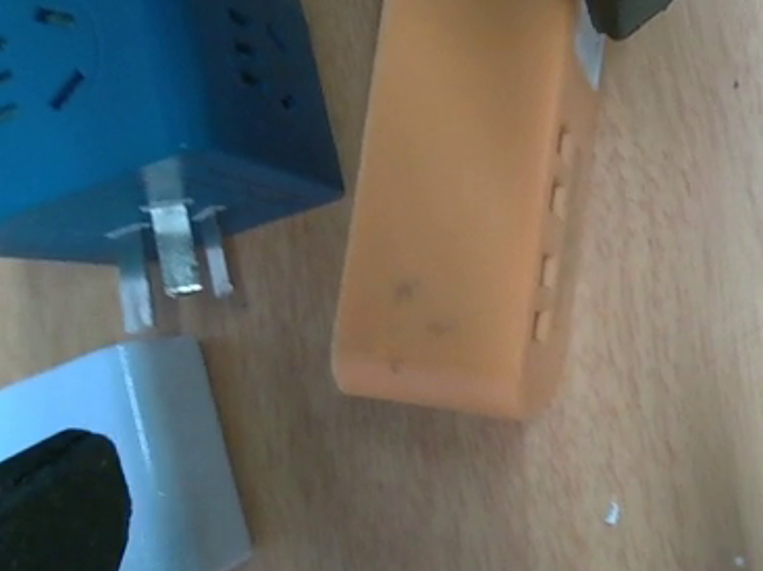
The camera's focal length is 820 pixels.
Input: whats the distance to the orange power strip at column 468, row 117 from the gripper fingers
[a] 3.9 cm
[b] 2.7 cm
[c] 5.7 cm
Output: c
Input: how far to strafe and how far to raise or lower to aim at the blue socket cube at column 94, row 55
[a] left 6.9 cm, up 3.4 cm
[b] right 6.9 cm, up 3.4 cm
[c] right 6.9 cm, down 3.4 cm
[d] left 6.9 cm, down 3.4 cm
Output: a
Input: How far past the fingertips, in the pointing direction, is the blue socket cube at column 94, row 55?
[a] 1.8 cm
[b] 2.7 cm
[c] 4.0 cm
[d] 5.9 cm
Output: d
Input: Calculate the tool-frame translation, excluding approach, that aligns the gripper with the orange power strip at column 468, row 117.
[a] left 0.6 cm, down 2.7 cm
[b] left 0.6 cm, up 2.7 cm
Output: b
